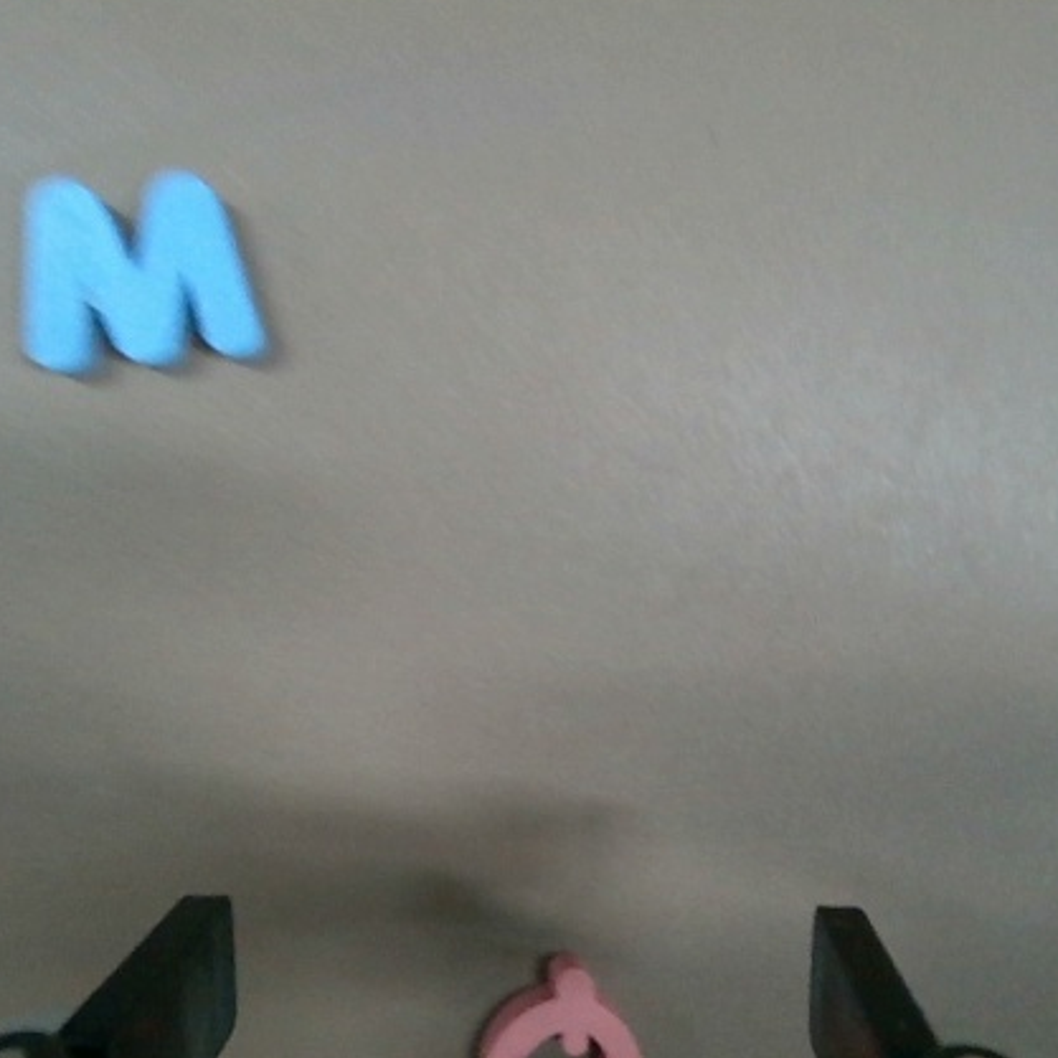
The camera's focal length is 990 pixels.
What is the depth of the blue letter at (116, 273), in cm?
16.6
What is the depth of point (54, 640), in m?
0.179
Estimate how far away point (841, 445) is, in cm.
20.1
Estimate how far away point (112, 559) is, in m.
0.179
